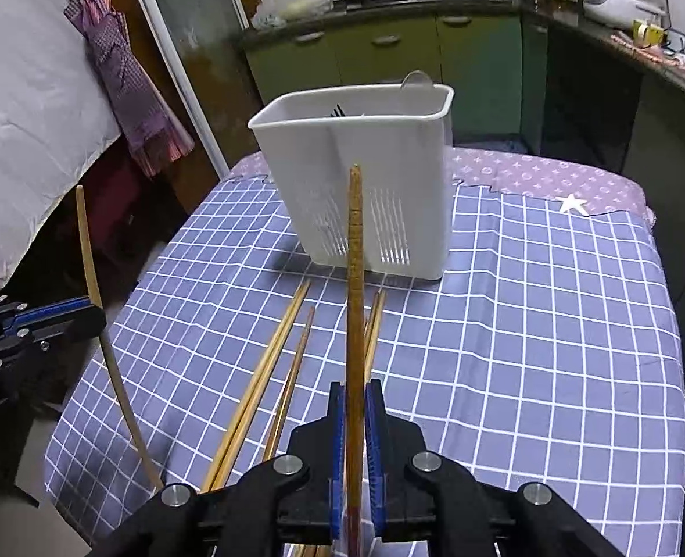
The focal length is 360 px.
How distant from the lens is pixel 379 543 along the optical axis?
7.15 inches

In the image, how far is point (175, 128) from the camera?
3.748 ft

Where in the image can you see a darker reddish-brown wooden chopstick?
(354, 285)

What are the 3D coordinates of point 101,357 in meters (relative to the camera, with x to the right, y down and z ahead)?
(-0.283, 0.086, 0.343)

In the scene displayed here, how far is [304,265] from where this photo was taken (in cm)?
36.1

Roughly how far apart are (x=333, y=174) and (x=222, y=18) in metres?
1.580

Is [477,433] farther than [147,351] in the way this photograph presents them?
No

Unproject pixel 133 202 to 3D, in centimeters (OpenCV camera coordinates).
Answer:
(-88.5, -34.1, 131.4)

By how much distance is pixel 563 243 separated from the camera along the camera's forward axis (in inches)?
12.13

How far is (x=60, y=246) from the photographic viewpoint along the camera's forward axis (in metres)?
1.150

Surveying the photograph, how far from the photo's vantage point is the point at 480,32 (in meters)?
1.241

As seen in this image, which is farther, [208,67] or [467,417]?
[208,67]

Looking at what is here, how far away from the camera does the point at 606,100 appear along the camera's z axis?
751 mm

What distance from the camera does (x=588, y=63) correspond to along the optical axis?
2.534ft

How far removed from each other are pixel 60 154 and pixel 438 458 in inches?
48.99

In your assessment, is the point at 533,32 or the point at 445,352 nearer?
the point at 445,352

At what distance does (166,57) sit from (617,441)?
4.426 feet

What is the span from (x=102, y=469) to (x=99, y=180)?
1.248 metres
